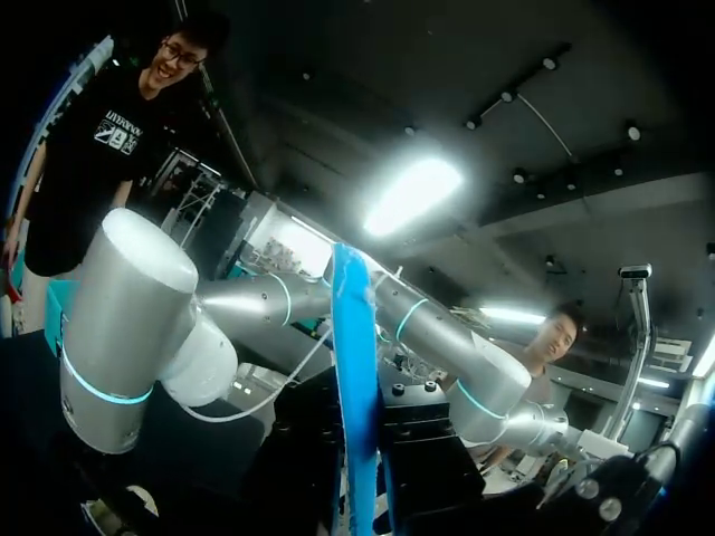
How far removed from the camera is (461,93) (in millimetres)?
1357

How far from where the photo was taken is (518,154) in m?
1.478

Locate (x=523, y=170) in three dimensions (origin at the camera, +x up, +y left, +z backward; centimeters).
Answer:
(87.6, -147.2, -157.1)

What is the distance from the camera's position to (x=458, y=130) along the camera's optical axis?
1.704 metres

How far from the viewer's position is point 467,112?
4.879 feet

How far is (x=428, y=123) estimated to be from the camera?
1.844 metres

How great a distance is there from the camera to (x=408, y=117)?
1912mm

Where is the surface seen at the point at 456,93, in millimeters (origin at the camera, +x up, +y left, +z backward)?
(1422, -805, -1389)

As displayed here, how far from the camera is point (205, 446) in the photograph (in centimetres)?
44.0

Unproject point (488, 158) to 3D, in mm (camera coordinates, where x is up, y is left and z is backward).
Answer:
(1015, -1203, -1738)

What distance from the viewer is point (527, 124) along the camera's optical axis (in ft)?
3.896

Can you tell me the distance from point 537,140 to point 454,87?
78.5 cm

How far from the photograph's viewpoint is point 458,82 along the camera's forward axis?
1.283 metres
